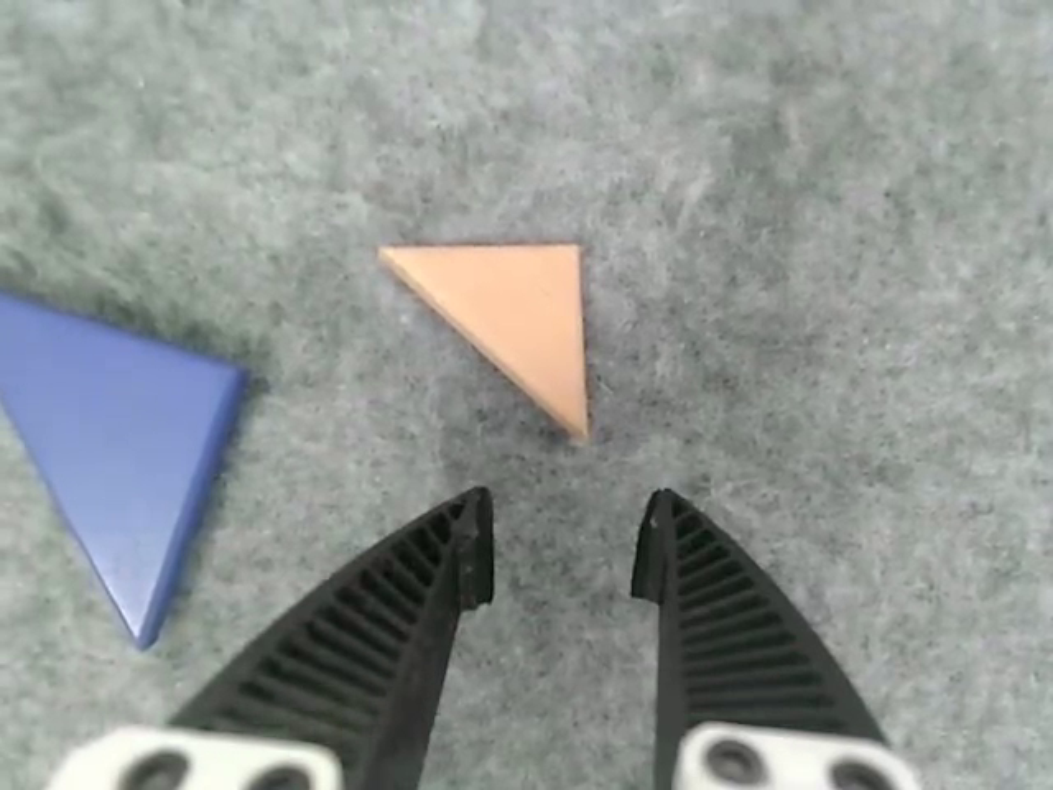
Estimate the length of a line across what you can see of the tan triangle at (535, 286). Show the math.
Physical size ≈ 2.5 cm
Edges: (478, 349), (575, 243)
Apparent size = √((575 - 478)² + (349 - 243)²) = 144 px
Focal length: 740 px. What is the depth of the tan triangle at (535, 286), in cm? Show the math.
Distance from the camera = focal length × physical size / apparent size = 740 × 2.5 / 144 = 12.8 cm
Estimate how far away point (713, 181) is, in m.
0.142
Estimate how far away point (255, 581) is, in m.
0.129
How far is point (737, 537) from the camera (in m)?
0.142
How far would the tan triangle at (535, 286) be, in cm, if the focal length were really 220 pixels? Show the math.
Distance from the camera = focal length × physical size / apparent size = 220 × 2.5 / 144 = 3.8 cm
